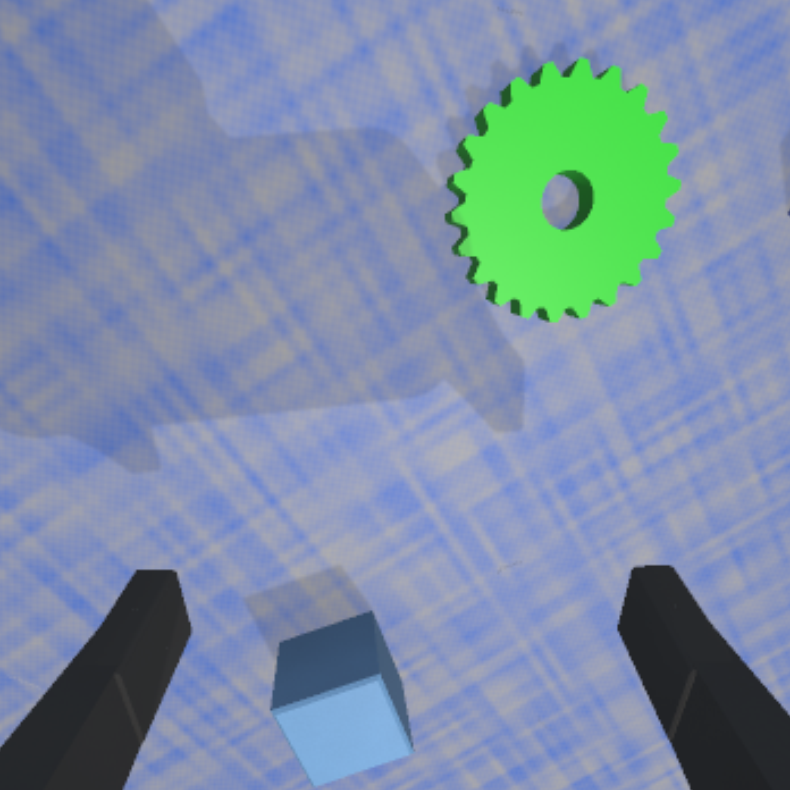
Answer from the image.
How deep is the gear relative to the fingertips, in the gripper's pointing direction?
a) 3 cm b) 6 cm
b

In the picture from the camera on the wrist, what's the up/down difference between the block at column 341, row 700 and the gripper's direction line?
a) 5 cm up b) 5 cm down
b

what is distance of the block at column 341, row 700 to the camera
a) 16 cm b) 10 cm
a

